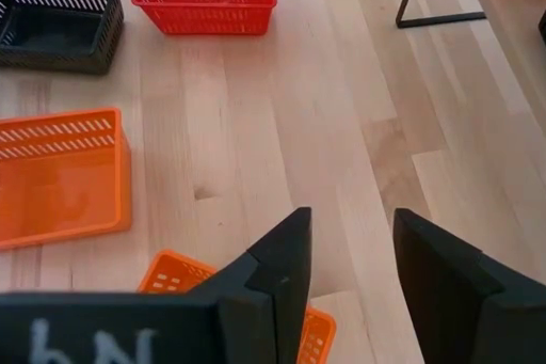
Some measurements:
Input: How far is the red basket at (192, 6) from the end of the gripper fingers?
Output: 36.8 centimeters.
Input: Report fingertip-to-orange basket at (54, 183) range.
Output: 36.2 centimeters.
